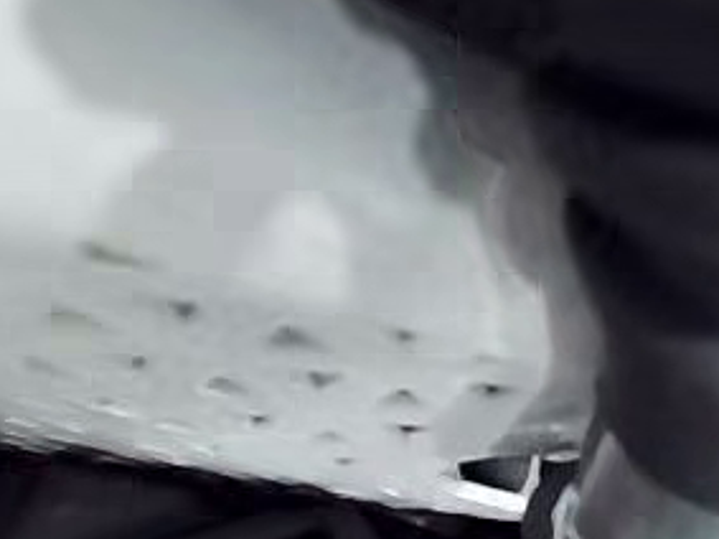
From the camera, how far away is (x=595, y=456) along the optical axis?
0.278ft

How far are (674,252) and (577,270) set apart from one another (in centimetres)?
1.2

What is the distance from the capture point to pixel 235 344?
0.292ft

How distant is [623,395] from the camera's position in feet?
0.239

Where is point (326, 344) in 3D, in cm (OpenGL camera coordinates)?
(-0.3, -0.8, -8.3)

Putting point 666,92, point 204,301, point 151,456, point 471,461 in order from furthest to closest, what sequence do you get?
point 151,456 > point 471,461 > point 204,301 > point 666,92

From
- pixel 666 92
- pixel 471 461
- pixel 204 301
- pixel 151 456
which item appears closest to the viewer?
pixel 666 92

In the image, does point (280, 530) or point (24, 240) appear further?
point (280, 530)

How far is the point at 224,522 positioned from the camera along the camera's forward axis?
165 millimetres

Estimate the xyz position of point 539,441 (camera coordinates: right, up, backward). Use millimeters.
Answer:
(24, -23, -100)

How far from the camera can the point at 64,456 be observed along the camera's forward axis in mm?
167

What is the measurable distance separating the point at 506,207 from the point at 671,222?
16mm

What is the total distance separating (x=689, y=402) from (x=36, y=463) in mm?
143

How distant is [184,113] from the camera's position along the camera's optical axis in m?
0.067

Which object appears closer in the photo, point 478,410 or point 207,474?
point 478,410

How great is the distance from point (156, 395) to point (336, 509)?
0.069m

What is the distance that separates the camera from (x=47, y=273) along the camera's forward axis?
7.7 centimetres

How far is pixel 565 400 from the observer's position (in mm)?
85

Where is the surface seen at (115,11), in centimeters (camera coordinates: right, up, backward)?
(-1.7, 1.8, -6.4)

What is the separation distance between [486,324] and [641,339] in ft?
0.050

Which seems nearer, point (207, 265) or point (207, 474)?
point (207, 265)

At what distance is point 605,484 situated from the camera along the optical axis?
0.085 metres

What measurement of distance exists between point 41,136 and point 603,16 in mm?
44
